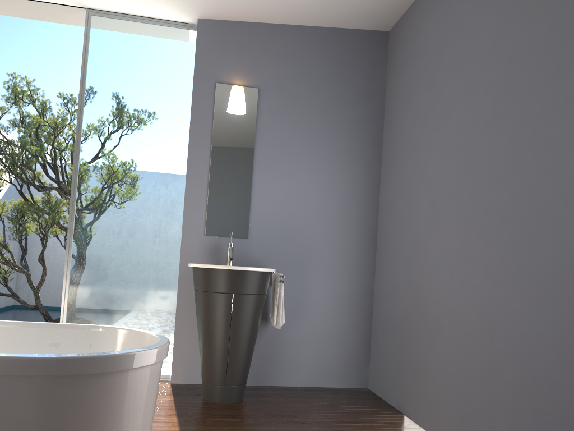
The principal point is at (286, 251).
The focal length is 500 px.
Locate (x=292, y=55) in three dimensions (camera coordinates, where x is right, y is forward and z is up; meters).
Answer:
(0.05, 4.25, 1.68)

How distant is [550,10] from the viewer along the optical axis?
2.31 metres

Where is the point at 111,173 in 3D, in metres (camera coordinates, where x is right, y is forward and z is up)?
(-1.44, 4.06, 0.64)

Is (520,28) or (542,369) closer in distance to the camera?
(542,369)

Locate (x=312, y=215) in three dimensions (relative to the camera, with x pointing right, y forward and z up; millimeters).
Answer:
(218, 4237, 305)

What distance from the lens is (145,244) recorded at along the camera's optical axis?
410cm

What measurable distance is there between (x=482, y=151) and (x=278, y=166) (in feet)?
6.03

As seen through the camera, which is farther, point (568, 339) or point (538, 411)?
point (538, 411)

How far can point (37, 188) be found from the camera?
19.6 ft

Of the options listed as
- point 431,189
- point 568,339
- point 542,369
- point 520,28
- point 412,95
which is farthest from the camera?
point 412,95

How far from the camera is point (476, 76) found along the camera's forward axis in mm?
2904

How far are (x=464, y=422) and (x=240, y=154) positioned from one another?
2.62 metres

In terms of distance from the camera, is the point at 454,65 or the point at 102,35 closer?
the point at 454,65

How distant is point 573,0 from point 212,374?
2.96m

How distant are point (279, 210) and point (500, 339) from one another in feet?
7.17

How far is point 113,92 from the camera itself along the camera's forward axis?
409 centimetres

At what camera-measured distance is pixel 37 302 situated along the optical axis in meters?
6.62

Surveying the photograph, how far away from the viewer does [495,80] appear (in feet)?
8.88

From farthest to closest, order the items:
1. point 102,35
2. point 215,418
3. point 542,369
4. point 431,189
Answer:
point 102,35 > point 431,189 > point 215,418 > point 542,369

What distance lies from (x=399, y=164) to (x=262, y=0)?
5.47ft

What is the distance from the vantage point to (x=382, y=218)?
4.24m

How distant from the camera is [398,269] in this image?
12.6 ft

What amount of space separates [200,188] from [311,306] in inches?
53.4
